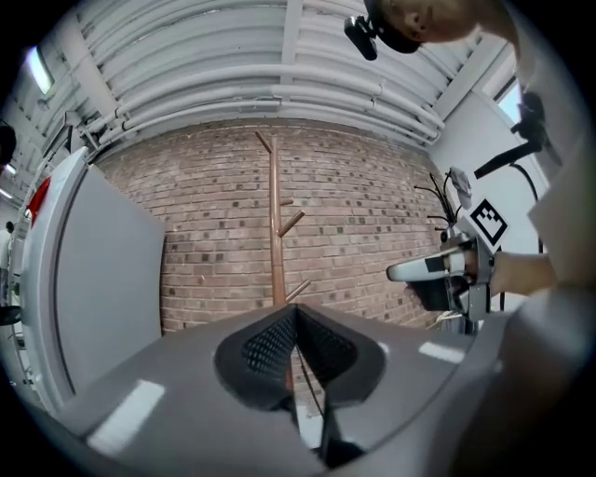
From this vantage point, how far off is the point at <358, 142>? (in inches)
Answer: 42
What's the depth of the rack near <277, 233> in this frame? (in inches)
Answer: 15
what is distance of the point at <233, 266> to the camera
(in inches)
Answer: 25
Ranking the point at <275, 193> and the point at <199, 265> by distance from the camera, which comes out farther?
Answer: point at <199, 265>
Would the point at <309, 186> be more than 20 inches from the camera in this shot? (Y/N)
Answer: Y
